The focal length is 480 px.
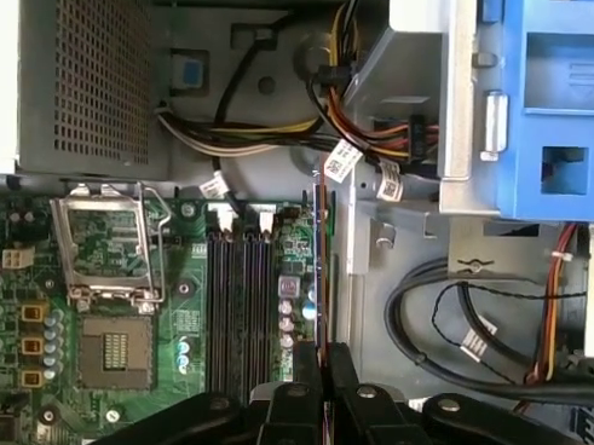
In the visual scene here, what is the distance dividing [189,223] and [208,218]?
2.4 centimetres

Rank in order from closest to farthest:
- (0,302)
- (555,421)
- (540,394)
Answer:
(540,394) < (0,302) < (555,421)

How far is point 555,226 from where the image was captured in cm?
22.1

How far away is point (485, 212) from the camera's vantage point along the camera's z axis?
4.61 inches

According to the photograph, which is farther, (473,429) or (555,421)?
(555,421)

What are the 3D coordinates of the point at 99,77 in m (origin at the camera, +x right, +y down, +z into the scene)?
(-0.071, -0.052, 0.168)

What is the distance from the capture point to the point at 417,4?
114 millimetres

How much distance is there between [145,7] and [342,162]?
0.389ft

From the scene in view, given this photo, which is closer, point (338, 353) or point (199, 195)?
point (338, 353)

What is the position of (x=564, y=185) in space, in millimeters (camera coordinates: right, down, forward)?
(63, -9, 113)

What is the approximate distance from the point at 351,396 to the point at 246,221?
0.142 metres

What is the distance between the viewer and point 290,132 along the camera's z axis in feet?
0.854

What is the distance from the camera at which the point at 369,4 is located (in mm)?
154

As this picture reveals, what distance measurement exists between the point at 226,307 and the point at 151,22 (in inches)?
5.95

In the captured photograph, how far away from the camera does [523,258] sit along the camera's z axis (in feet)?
0.729

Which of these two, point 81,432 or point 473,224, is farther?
point 81,432

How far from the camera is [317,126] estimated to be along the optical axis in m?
0.253

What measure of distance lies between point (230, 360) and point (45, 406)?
110mm

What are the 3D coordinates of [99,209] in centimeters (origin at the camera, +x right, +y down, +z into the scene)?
(-10.9, -0.7, 26.1)

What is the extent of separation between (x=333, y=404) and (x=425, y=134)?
15.3 centimetres

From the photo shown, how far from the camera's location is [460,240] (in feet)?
0.728

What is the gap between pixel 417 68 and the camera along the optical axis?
0.149 m

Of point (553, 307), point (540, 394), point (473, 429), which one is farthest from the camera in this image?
point (540, 394)
